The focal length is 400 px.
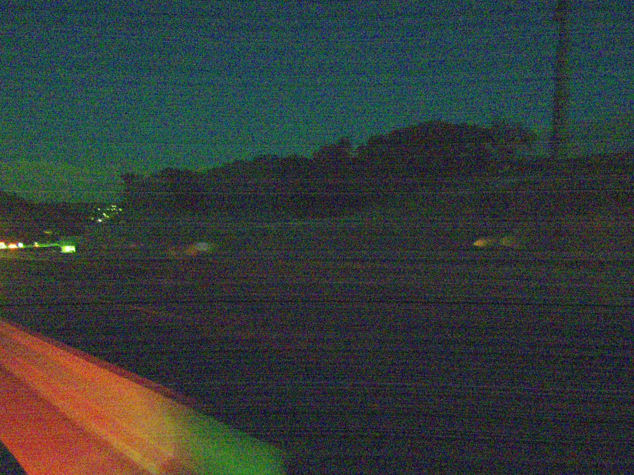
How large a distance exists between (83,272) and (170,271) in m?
8.46

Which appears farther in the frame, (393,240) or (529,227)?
(393,240)

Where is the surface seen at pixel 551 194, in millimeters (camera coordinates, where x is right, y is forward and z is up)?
(40193, 70561, 7133)

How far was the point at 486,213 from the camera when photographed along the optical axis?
74.1 meters

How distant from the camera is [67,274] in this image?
20182 millimetres

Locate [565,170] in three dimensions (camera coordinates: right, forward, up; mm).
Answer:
(44855, 74140, 11827)

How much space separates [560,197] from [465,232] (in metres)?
16.0

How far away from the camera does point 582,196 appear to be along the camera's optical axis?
2633 inches

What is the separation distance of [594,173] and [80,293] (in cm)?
8043

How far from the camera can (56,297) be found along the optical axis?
10909mm

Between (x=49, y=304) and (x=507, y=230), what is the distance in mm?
69542

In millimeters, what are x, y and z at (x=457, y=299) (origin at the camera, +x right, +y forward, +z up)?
(3064, 8876, -1328)

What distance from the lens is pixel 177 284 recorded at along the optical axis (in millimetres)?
14415

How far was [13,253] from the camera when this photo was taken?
32932mm

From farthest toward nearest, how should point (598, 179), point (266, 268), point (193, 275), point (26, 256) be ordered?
point (598, 179) → point (26, 256) → point (193, 275) → point (266, 268)

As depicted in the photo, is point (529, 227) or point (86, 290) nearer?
point (86, 290)

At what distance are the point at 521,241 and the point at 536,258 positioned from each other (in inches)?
191

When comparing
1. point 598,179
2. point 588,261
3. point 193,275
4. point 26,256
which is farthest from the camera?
point 598,179

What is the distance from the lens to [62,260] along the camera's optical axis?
23.5 m

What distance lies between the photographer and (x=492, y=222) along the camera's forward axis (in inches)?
2795

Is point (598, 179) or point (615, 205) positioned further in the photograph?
point (598, 179)

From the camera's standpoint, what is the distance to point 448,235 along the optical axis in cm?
7296

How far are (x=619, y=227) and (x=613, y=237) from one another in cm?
521
